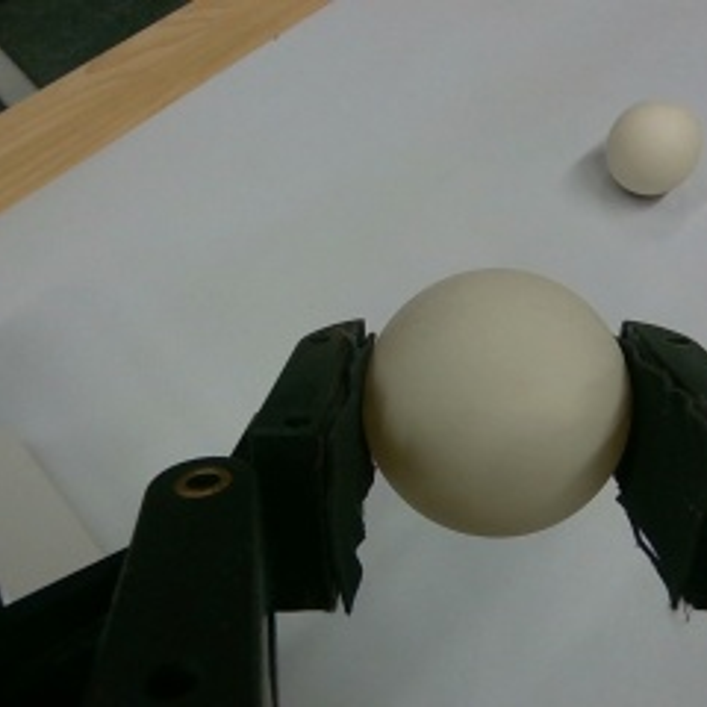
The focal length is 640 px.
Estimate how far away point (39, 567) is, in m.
0.161
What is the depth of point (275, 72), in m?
0.344
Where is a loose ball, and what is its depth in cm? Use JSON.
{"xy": [652, 145], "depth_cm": 26.4}
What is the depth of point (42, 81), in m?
1.325
